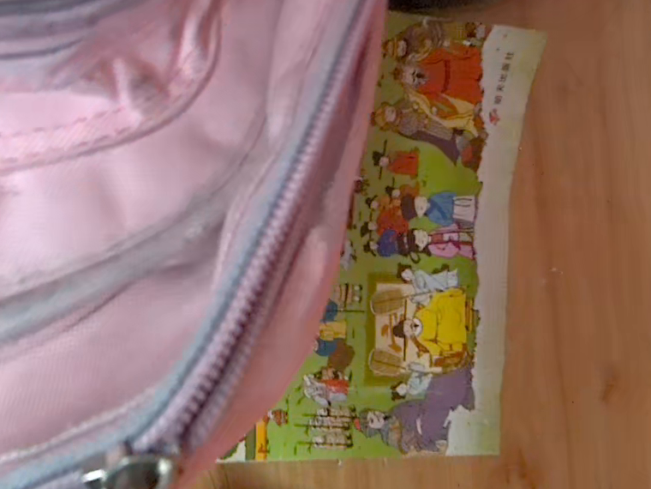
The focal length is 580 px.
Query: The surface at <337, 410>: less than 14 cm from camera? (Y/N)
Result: N
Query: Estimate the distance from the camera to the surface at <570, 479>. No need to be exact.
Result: 37 cm
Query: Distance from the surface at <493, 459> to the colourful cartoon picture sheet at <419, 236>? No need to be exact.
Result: 12 cm
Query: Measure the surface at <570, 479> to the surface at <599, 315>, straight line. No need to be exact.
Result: 8 cm
